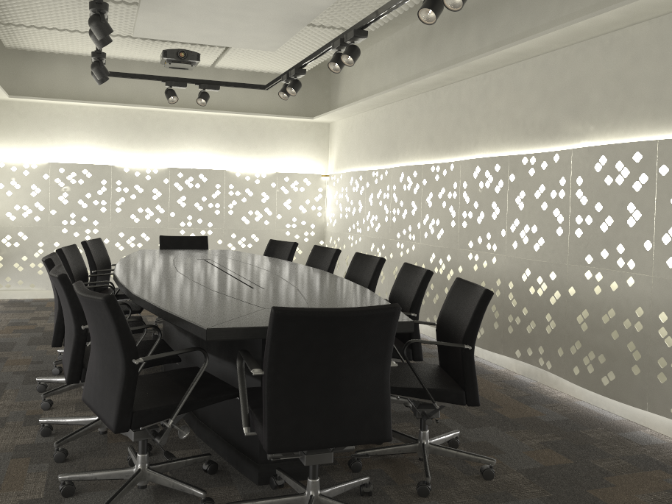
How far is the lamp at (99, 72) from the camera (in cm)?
474.4
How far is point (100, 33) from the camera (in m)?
3.541
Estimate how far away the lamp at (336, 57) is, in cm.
403.8
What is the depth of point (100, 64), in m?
4.470
